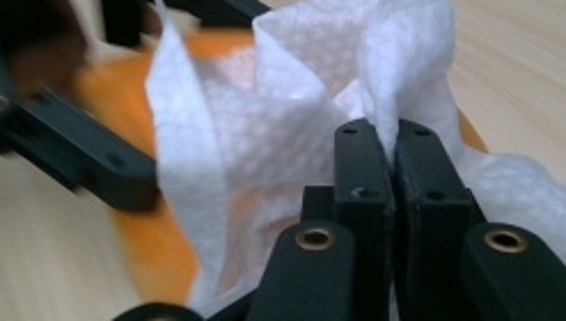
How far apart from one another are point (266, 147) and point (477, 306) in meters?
0.054

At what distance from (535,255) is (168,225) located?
84 mm

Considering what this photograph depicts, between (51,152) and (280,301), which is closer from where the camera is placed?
(280,301)

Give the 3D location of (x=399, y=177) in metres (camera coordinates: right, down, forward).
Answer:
(0.021, 0.003, 0.086)

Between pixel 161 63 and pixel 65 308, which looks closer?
pixel 161 63

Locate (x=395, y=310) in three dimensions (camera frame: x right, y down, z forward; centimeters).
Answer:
(1.8, 2.4, 8.1)

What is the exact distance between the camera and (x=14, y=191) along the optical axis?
0.299 metres

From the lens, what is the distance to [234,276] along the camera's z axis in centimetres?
10.8

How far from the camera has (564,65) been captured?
0.254 metres

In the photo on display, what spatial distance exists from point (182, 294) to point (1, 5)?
11.2 centimetres

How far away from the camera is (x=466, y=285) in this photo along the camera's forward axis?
6.5cm

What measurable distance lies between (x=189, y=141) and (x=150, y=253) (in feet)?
0.118

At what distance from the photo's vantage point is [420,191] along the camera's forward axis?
74 millimetres

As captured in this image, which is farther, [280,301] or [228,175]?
[228,175]

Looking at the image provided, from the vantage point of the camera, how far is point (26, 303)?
0.246 metres

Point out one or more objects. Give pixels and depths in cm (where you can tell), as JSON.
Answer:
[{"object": "toy", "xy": [104, 106]}, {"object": "crumpled white tissue", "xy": [294, 97], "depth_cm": 11.0}]

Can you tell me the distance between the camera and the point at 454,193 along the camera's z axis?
0.072 meters

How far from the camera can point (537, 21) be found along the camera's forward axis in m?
0.281
